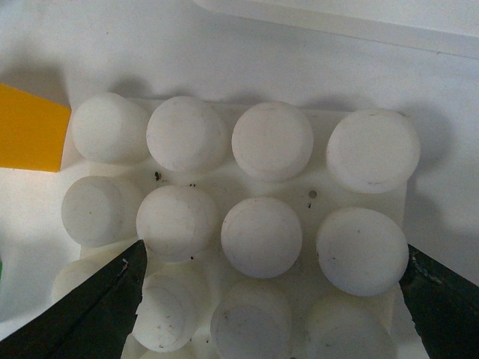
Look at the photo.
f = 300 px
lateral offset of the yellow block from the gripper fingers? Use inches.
left 3.6 inches
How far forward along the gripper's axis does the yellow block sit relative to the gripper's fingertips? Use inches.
1.6 inches
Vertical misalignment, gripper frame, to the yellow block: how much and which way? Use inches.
up 1.2 inches
